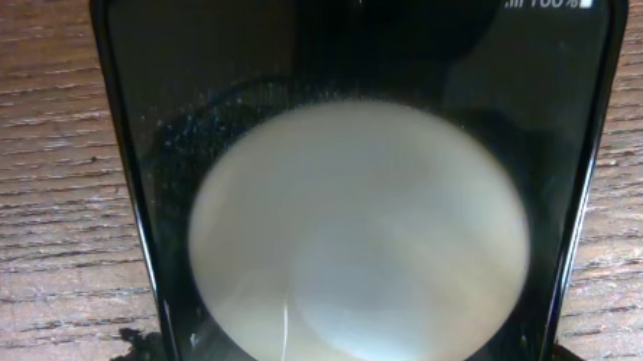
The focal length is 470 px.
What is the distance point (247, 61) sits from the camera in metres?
0.064

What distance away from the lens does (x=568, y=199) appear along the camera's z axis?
0.067 metres

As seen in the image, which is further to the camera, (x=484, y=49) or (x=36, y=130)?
(x=36, y=130)

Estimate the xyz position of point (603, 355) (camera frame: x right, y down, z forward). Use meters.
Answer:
(0.057, 0.036, 0.088)

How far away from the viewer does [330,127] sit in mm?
65

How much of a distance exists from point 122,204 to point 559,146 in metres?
0.074

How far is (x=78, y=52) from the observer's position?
0.078 metres

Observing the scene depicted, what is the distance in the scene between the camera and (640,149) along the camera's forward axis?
0.073 meters

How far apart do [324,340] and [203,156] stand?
0.118ft

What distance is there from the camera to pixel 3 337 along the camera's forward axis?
102 mm

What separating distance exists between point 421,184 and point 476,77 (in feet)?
0.054

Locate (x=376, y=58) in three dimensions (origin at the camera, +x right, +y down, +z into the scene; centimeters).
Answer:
(0.7, -1.6, 6.2)

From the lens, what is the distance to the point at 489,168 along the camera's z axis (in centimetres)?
6.5

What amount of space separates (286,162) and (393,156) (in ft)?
0.049

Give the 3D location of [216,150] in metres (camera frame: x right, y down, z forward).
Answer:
(-0.015, -0.004, 0.069)

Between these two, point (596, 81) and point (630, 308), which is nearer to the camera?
point (596, 81)

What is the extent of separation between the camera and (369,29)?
0.061 metres

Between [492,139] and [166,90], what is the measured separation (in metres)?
0.045

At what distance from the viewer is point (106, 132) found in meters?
0.083

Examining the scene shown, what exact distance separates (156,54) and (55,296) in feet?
0.194

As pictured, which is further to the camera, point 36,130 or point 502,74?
point 36,130
